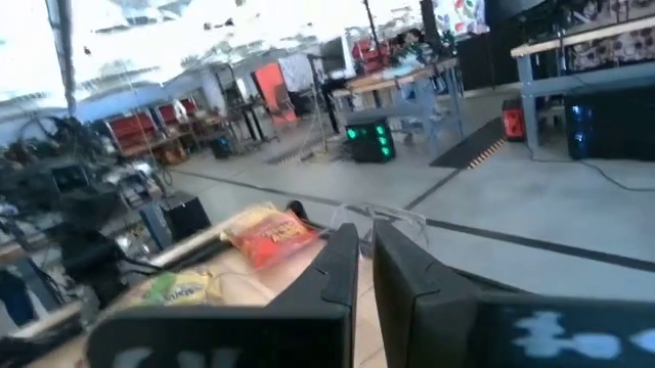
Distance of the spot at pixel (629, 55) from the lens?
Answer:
Approximately 2.35 meters
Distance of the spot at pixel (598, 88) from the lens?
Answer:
Approximately 2.19 meters
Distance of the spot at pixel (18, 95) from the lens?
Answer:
Approximately 3.19 meters
